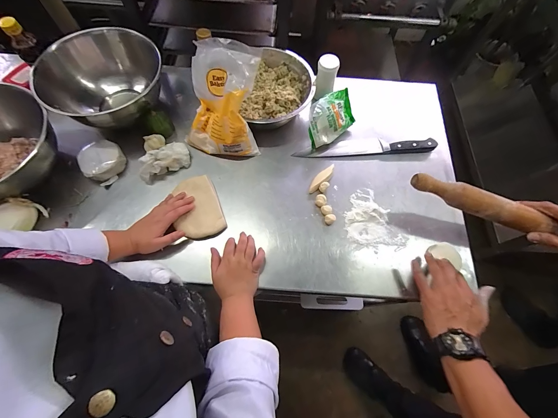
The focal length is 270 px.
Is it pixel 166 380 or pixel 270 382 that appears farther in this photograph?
pixel 270 382

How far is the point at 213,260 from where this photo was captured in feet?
1.690

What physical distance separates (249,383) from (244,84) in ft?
1.686

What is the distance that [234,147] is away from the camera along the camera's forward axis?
2.010 ft

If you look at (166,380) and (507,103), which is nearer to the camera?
(166,380)

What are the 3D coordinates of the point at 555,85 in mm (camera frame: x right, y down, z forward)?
(1621, -724, 1554)

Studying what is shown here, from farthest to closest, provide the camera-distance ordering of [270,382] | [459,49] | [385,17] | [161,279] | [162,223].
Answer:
[459,49] > [385,17] > [162,223] > [161,279] > [270,382]

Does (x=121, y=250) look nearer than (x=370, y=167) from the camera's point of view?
Yes

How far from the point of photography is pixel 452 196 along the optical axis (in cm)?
50.0

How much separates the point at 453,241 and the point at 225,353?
20.83 inches

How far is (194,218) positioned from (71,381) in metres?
0.418

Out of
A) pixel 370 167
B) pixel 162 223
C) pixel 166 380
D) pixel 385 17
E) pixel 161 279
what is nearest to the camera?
pixel 166 380

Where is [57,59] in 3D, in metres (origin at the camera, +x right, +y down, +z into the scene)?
(-0.493, -0.332, 0.591)

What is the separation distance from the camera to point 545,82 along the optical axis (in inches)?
63.21

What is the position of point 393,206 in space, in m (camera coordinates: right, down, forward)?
(0.265, -0.006, 0.611)

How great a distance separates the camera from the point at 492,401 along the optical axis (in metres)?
0.351

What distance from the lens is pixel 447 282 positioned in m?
0.498

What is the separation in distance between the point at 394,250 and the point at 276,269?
0.859 ft

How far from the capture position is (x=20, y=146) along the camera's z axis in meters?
0.592

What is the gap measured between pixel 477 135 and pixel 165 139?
2.222 metres

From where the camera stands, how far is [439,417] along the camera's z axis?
0.798 m

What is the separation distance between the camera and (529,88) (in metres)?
1.669

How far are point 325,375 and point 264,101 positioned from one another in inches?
43.36
